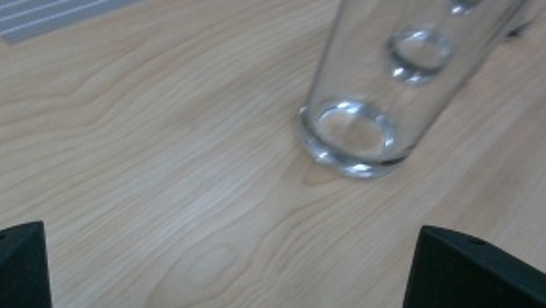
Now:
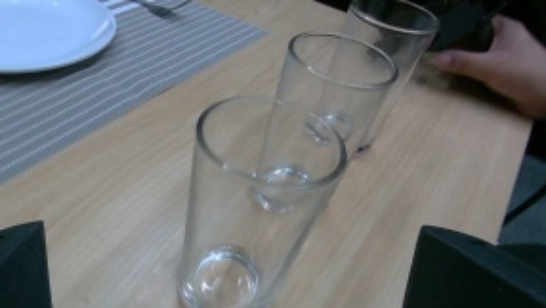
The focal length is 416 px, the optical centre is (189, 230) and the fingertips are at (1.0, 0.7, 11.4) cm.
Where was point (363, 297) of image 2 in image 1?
[514, 174]
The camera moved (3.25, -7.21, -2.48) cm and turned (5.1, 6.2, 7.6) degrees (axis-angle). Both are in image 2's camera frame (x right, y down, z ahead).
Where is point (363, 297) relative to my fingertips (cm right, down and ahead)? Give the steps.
In image 1: (514, 174)
Lens distortion: small
Corrected for the turn = (514, 174) rotated by (-5.1, -6.2, -7.6) degrees = (437, 178)
Parallax in y = 178 - 297 = -119 px
Pixels from centre = 178 - 230 = -52 px
Depth = (focal length * move down - pixels from centre * move ahead) / parallax = (416 * (-7.21) - (-52) * (-2.48)) / (-119) = (-2999.36 - 128.96) / (-119) = -3128.32 / (-119) = 26.3 cm
Right of the camera = (x - centre x) * depth / focal length = (363 - 189) * 26.3 / 416 = 11.0 cm
Down from the camera = (y - centre y) * depth / focal length = (297 - 230) * 26.3 / 416 = 4.2 cm
Offset = (right, down, depth) - fingertips = (11.0, 4.2, 26.3) - (1.0, 0.7, 11.4) = (10.0, 3.5, 14.9) cm
Is that point where the fingertips would close? no
